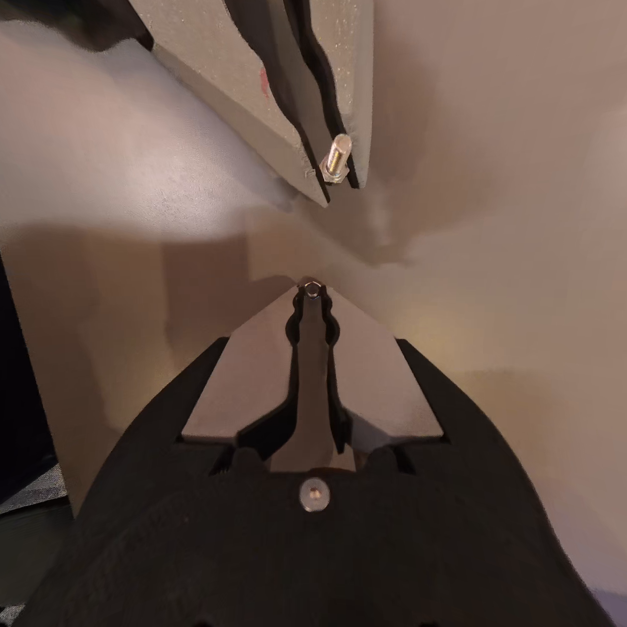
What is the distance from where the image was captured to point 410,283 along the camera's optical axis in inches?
6.17

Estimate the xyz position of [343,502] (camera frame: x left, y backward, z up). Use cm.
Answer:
(-0.5, -4.9, -3.5)

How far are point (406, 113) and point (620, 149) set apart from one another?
0.118 meters

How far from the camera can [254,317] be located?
0.350 ft

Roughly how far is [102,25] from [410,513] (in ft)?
0.861

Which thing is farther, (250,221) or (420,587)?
(250,221)

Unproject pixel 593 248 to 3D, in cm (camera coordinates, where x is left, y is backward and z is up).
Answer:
(-15.9, -15.0, 3.7)

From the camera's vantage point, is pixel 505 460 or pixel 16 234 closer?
pixel 505 460

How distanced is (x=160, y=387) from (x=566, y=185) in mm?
270

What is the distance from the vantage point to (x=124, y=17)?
6.5cm

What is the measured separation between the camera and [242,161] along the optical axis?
0.154m

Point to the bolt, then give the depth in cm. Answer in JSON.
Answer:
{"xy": [336, 157], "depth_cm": 8.4}

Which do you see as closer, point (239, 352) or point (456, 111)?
point (239, 352)

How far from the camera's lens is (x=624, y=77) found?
140mm

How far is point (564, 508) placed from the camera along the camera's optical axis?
16.6 cm

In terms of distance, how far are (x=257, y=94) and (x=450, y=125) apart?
0.124m

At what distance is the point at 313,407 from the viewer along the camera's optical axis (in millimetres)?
167

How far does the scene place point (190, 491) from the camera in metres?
0.050

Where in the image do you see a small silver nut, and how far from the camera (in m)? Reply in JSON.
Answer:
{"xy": [313, 292], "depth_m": 0.159}
